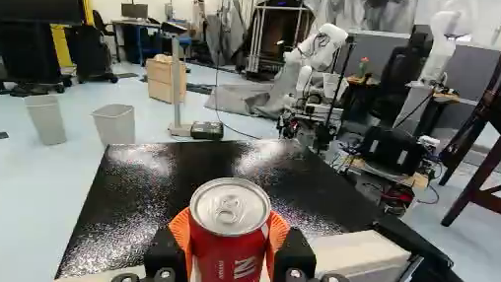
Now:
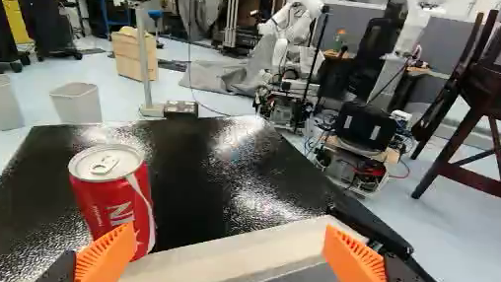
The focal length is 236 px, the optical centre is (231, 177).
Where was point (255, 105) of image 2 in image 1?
[279, 127]
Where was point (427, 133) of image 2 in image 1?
[456, 159]
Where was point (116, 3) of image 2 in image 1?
[150, 33]
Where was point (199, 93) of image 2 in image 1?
[224, 114]
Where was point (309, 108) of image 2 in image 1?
[332, 132]
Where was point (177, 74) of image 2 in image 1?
[202, 97]
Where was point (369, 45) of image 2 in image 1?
[393, 72]
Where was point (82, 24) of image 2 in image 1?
[118, 50]
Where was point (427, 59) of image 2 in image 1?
[453, 86]
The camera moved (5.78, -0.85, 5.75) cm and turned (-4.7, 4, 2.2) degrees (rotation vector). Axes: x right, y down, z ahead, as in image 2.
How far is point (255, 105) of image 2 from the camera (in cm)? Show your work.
In image 1: (279, 127)
Lens distortion: small
With the camera's turn undone = (279, 127) rotated by (4.7, -4, -2.2) degrees = (261, 106)
Parallax in x = 261 - 255 = 6 px, too small to triangulate
Depth ≈ 223.3 cm
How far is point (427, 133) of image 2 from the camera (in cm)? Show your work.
In image 1: (456, 159)
Lens distortion: small
With the camera's turn undone = (456, 159) rotated by (4.7, -4, -2.2) degrees = (427, 133)
Parallax in x = 427 - 427 = 0 px, too small to triangulate
Depth ≈ 202.8 cm
